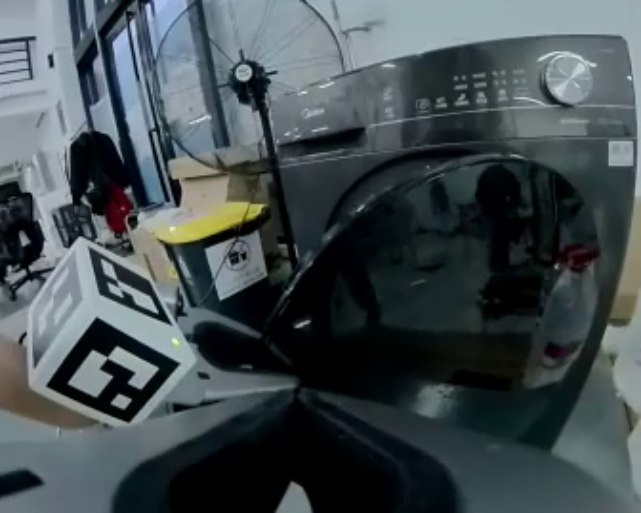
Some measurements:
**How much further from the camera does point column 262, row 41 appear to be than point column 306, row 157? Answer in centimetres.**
96.5

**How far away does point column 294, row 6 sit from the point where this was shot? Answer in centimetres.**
105.4

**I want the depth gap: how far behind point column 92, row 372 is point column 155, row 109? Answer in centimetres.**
206.8

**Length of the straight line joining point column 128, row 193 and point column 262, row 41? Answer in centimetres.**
244.1

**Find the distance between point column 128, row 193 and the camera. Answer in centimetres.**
290.4

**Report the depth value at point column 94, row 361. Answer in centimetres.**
11.3

